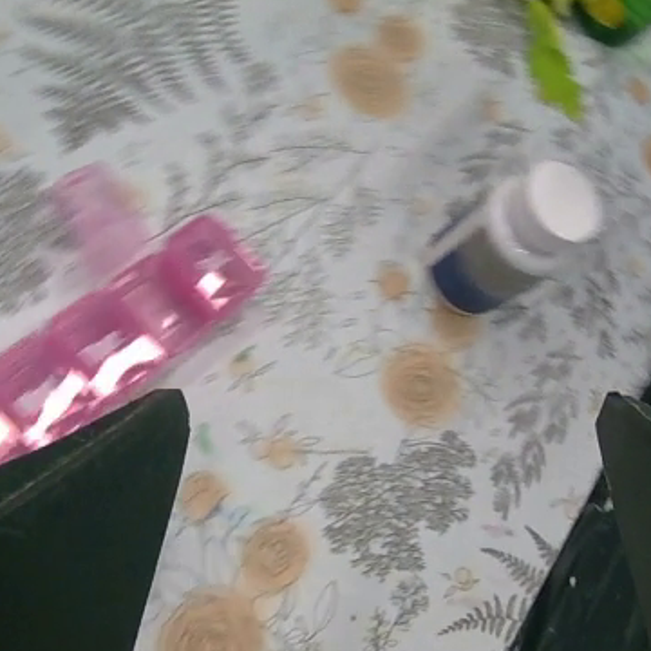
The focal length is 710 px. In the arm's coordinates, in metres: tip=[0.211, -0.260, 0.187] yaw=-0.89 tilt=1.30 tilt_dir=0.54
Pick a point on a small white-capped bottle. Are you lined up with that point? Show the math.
Small white-capped bottle: pixel (512, 239)
Spot straight below the gripper: (212, 505)
Offset right in the picture ~ 0.102 m
Offset up in the picture ~ 0.113 m
Picture right, in the arm's axes = (cos(yaw), sin(yaw)) = (cos(-0.89), sin(-0.89)) = (0.629, -0.777)
Picture up, in the arm's axes = (-sin(yaw), cos(yaw)) = (0.777, 0.629)
Move = offset right * picture right + offset up * picture up = 0.102 * (0.629, -0.777) + 0.113 * (0.777, 0.629) = (0.152, -0.008) m
Target = tip + move = (0.211, -0.260) + (0.152, -0.008) = (0.363, -0.268) m
Distance to move = sqrt(0.152**2 + (-0.008)**2) = 0.152 m
Lined up (within 0.02 m)? 0.152 >= 0.02, so no
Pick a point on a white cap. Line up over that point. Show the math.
White cap: pixel (552, 207)
Spot straight below the gripper: (212, 505)
Offset right in the picture ~ 0.110 m
Offset up in the picture ~ 0.121 m
Picture right, in the arm's axes = (cos(yaw), sin(yaw)) = (cos(-0.89), sin(-0.89)) = (0.629, -0.777)
Picture up, in the arm's axes = (-sin(yaw), cos(yaw)) = (0.777, 0.629)
Move = offset right * picture right + offset up * picture up = 0.110 * (0.629, -0.777) + 0.121 * (0.777, 0.629) = (0.163, -0.009) m
Target = tip + move = (0.211, -0.260) + (0.163, -0.009) = (0.374, -0.269) m
Distance to move = sqrt(0.163**2 + (-0.009)**2) = 0.163 m
Already lined up (within 0.02 m)? 0.163 >= 0.02, so no
